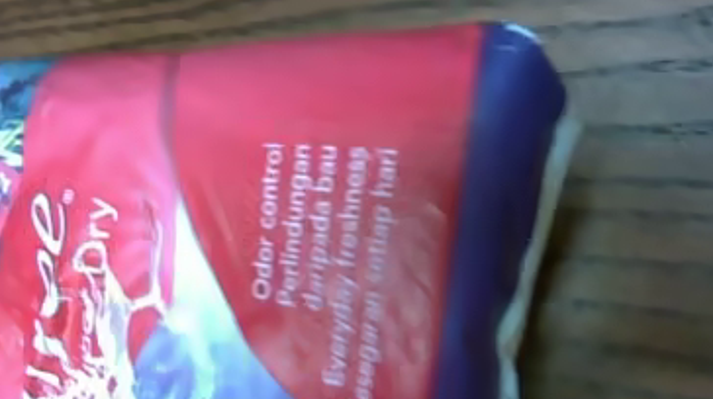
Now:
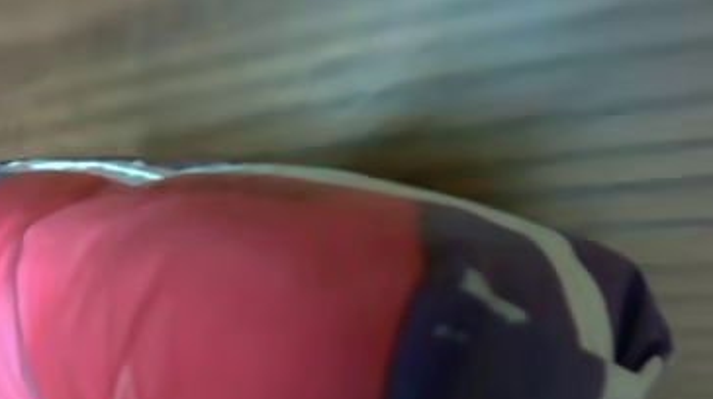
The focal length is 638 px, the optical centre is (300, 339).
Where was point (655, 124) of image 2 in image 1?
out of view
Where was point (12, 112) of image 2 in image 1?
[250, 22]
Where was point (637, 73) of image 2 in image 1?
out of view
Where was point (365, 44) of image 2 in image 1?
out of view
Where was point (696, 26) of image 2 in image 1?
out of view
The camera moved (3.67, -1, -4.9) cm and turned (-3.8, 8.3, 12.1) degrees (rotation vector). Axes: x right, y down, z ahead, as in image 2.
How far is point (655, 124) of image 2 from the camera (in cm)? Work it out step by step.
In image 1: out of view, so can't triangulate
Estimated depth: about 15.1 cm
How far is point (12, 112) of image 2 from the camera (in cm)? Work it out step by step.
In image 1: (250, 22)
Lens distortion: small
Without the rotation = (250, 22) rotated by (3.8, -8.3, -12.1) degrees = (77, -14)
Shift in y = -14 - 112 = -126 px
Pixels from centre = -14 - 339 = -353 px
Depth = (focal length * move down - pixels from centre * move ahead) / shift = (638 * (-1) - (-353) * (-4.9)) / (-126) = (-638 - 1729.7) / (-126) = -2367.7 / (-126) = 18.8 cm
